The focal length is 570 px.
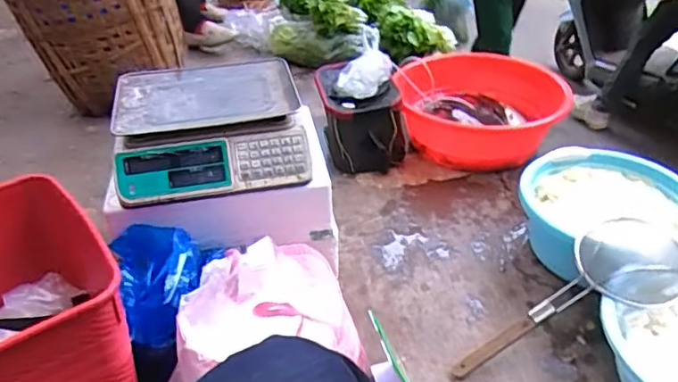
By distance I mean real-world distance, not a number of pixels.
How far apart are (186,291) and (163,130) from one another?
30.3 centimetres

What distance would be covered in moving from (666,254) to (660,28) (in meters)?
1.894

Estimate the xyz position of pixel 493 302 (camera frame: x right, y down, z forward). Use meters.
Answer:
(0.305, 0.219, 1.122)

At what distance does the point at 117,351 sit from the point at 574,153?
988 mm

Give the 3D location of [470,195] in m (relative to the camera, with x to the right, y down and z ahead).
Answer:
(0.322, 0.012, 1.390)

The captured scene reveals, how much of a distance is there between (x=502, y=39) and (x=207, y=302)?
2247mm

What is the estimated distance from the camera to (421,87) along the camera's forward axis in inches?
64.75

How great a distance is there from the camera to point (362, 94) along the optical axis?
145.3 centimetres

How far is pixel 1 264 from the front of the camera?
3.046 feet

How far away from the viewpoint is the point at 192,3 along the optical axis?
2337 millimetres

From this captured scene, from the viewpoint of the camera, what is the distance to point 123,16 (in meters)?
1.592

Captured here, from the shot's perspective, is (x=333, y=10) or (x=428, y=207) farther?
(x=333, y=10)

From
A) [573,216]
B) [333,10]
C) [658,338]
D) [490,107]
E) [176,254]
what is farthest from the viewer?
[333,10]

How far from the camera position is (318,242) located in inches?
41.86

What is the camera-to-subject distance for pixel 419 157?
4.983ft

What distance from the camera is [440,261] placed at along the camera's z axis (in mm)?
1224

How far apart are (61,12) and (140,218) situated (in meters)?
0.889

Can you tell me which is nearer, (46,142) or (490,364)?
(490,364)

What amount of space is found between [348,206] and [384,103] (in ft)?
0.902

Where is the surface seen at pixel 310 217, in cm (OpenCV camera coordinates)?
(-5.1, 4.8, 103.0)

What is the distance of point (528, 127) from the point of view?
1.404m

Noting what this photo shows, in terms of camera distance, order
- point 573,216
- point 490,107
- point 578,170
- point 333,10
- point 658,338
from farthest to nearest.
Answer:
point 333,10, point 490,107, point 578,170, point 573,216, point 658,338

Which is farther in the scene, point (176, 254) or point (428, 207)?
point (428, 207)
